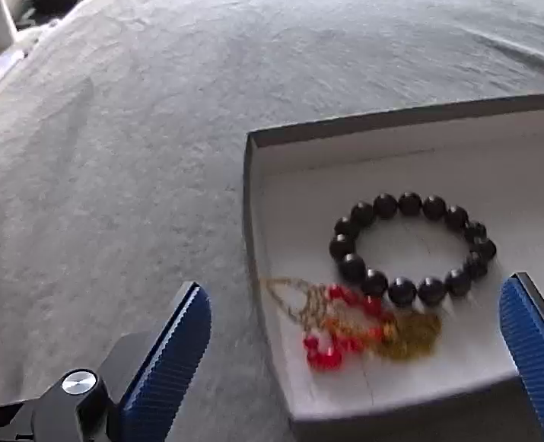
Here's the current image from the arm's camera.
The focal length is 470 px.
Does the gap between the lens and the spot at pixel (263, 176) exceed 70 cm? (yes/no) No.
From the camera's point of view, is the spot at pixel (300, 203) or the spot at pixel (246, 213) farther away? The spot at pixel (300, 203).
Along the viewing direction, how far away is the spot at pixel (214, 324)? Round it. 24 cm.
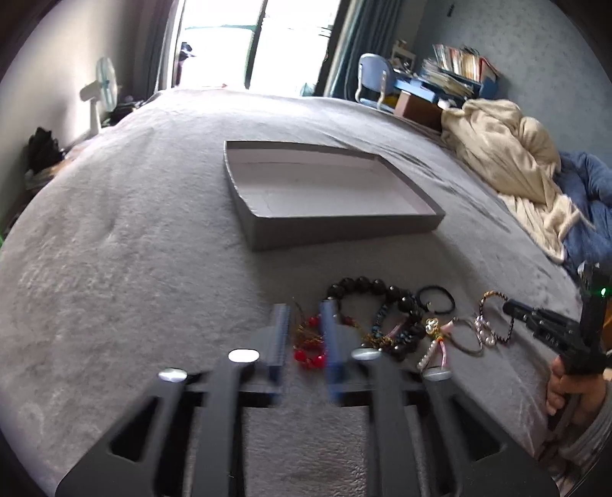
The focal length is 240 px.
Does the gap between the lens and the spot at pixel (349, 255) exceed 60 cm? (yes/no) No.
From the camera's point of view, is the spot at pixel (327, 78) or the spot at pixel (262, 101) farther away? The spot at pixel (327, 78).
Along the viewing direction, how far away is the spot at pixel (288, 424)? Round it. 11 cm.
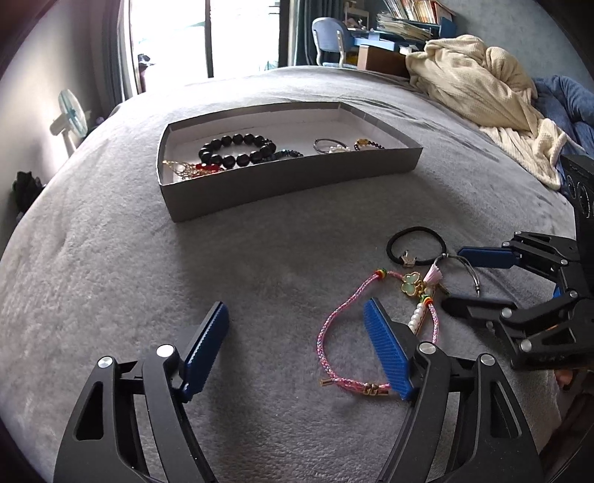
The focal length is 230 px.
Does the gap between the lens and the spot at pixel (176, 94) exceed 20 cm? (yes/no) Yes.
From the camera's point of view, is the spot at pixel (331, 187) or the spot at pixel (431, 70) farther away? The spot at pixel (431, 70).
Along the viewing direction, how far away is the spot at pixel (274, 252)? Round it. 15 cm.
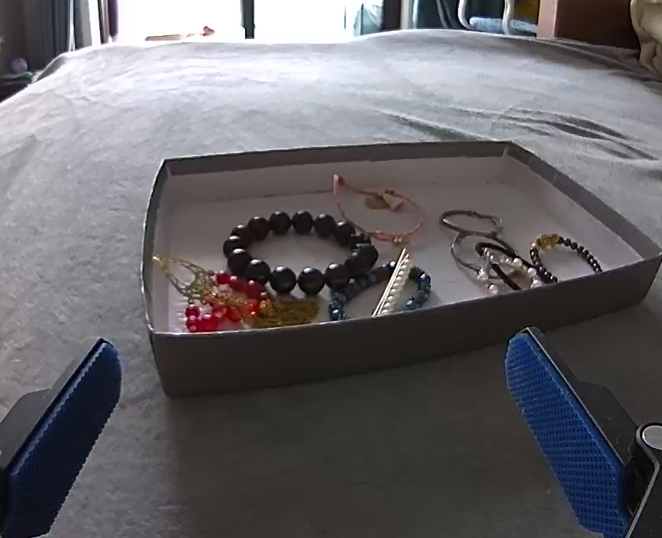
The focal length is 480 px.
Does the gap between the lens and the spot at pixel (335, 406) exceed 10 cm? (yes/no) Yes.
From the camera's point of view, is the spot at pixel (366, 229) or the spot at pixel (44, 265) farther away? The spot at pixel (366, 229).
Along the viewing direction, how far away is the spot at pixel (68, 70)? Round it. 73 cm.
